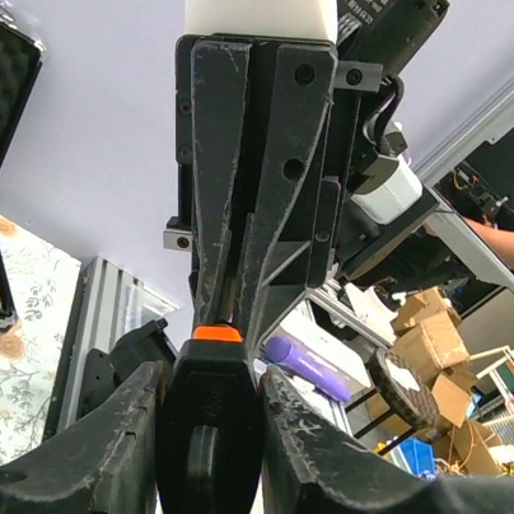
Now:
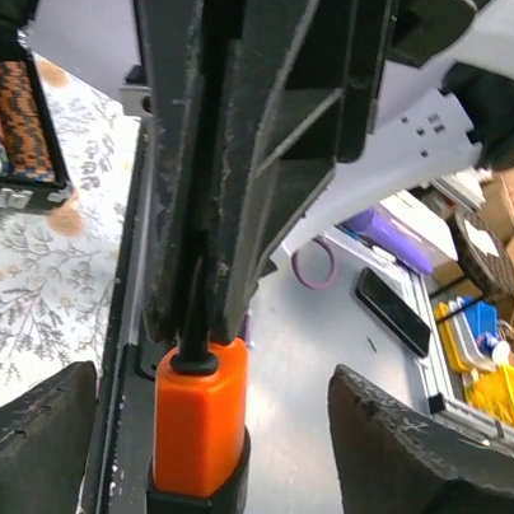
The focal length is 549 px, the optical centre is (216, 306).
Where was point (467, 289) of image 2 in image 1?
[396, 424]
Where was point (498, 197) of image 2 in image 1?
[419, 341]
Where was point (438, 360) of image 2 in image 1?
hidden
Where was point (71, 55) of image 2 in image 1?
[25, 212]
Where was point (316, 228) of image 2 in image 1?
hidden
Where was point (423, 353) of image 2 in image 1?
hidden
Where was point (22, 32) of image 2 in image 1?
out of view
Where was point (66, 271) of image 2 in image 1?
[7, 388]
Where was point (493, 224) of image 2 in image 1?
[416, 365]
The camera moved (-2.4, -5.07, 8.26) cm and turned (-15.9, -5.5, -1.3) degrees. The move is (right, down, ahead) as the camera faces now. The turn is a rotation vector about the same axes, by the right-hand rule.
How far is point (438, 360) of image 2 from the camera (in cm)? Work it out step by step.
Match in image 1: hidden, so can't triangulate
Estimated depth ≈ 91.3 cm
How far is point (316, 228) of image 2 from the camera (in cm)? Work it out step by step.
Match in image 1: hidden, so can't triangulate
Estimated depth ≈ 49.1 cm
